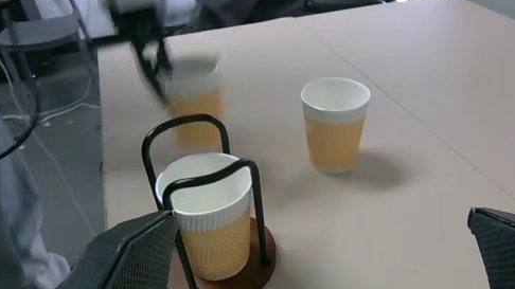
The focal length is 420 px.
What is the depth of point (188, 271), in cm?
31.4
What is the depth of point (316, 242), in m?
0.382
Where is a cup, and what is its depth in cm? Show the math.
Pixel: (330, 118)
Edge pixels: (335, 78), (335, 172)
Span in pixels = 172 - 78 = 94 px
Physical span ≈ 9.9 cm
Depth = focal length × physical span / span in pixels = 420 × 9.9 / 94 = 44.2 cm
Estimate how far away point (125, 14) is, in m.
0.376
